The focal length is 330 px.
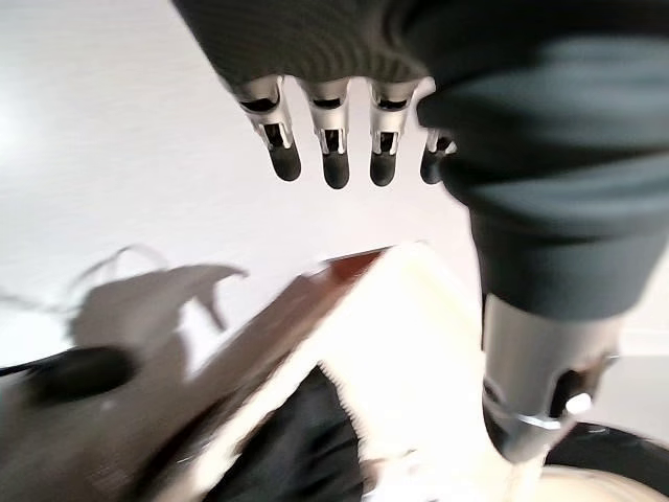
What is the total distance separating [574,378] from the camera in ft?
0.244

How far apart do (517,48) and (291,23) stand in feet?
0.142

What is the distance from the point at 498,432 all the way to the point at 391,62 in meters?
0.102

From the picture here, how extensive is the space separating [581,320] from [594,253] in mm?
15

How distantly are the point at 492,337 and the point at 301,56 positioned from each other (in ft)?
0.260

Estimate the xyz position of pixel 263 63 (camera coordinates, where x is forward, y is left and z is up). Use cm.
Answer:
(7.8, 1.8, 4.9)

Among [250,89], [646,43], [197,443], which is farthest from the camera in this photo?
[197,443]

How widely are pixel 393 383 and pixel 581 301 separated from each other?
374mm

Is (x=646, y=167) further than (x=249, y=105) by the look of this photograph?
No

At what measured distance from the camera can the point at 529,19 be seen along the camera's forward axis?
0.043 meters

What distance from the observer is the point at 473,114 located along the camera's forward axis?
2.11 inches

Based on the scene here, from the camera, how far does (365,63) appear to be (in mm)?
71

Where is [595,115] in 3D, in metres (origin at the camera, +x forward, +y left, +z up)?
(0.045, -0.035, 0.021)

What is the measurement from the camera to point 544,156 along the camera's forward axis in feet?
0.166

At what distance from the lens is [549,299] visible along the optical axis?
64 millimetres

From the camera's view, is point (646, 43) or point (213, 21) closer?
point (646, 43)

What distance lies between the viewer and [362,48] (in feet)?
0.217

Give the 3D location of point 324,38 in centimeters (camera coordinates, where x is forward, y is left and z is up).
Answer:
(6.6, 0.3, 4.7)

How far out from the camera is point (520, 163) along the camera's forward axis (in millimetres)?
54

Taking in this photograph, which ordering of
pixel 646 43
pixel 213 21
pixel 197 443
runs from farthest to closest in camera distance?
pixel 197 443, pixel 213 21, pixel 646 43

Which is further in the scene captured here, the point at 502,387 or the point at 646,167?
the point at 502,387

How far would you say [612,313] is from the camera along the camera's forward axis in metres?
0.063
